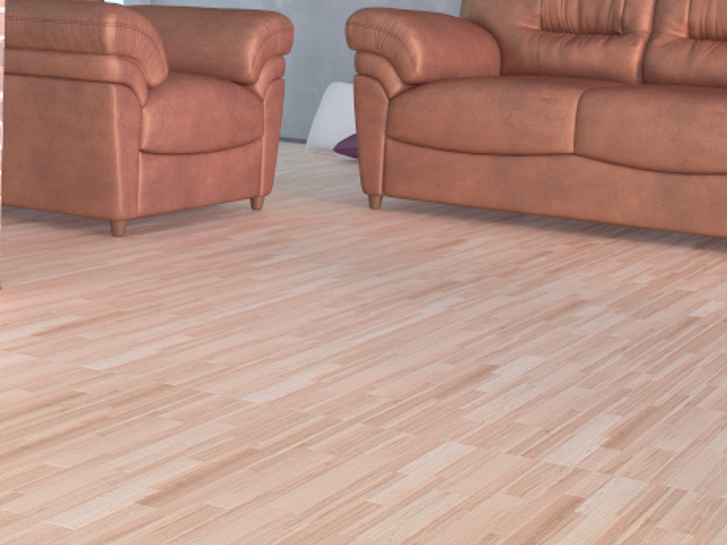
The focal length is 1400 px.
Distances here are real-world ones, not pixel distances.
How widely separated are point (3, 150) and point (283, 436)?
6.66 ft

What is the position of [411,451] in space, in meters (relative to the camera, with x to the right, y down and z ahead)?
(0.07, 0.26, 2.09)

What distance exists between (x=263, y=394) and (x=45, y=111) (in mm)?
1692

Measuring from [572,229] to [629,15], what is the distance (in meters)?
0.89

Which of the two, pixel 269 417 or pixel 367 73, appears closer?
pixel 269 417

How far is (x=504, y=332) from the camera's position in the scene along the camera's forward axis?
289 cm

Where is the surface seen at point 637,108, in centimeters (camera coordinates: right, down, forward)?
(80, -48, 407)

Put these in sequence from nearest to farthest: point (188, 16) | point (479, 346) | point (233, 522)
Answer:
point (233, 522) → point (479, 346) → point (188, 16)

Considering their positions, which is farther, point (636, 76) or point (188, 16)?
point (636, 76)

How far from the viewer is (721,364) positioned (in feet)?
8.90

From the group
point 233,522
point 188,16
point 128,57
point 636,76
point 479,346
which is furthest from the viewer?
point 636,76

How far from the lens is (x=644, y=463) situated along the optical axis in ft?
6.82

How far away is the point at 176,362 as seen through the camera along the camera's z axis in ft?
8.27

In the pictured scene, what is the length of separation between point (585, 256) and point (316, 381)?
1606 millimetres

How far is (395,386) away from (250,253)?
1.29 m

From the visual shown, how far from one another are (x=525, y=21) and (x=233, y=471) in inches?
129

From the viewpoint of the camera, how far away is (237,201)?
15.1ft

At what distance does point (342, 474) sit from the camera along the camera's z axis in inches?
77.4

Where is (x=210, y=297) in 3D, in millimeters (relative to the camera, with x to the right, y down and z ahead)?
(-333, 54, 3084)

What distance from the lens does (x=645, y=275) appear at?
143 inches

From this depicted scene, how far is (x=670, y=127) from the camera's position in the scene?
13.2ft

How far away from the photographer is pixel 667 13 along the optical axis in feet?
15.4

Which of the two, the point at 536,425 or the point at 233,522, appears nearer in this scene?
the point at 233,522
